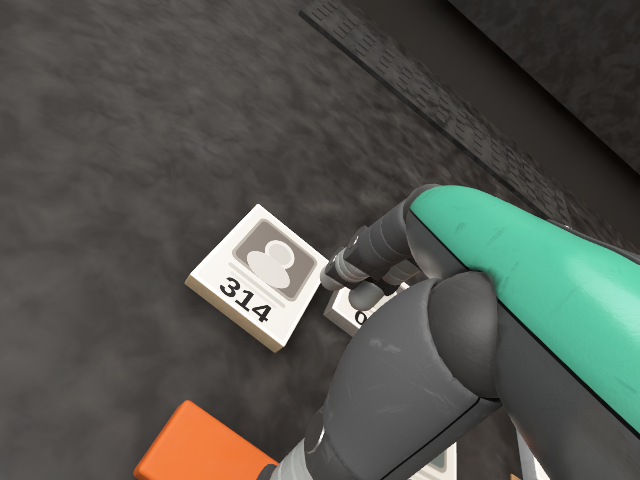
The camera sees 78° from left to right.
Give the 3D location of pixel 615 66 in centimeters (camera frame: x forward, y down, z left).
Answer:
(134.4, -58.8, -100.2)

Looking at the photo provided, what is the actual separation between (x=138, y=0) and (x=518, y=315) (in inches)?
29.43

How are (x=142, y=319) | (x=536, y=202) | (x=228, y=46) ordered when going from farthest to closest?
(x=536, y=202) > (x=228, y=46) > (x=142, y=319)

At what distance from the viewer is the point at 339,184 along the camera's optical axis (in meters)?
0.646

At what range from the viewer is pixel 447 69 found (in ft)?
5.242

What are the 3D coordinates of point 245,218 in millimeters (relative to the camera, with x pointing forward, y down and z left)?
(468, -25, 88)

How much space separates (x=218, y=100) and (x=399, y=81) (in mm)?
562

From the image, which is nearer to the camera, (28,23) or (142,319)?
(142,319)

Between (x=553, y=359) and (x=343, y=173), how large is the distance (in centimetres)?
61.4

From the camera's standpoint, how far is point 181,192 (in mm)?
467

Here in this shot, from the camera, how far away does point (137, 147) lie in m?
0.468

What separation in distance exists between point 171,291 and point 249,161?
0.777 feet

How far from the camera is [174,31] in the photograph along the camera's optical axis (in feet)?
2.073

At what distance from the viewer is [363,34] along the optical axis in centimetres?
105.0

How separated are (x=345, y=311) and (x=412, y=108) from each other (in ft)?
2.247

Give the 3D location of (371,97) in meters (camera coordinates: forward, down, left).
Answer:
(0.896, -0.322, -0.116)

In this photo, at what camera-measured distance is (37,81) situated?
0.443 m

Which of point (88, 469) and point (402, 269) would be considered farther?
point (88, 469)

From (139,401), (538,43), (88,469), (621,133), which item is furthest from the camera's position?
(621,133)

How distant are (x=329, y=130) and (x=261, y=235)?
331mm

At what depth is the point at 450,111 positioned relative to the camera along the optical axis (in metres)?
1.088

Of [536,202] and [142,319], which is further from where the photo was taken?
[536,202]

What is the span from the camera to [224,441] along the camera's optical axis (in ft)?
1.056
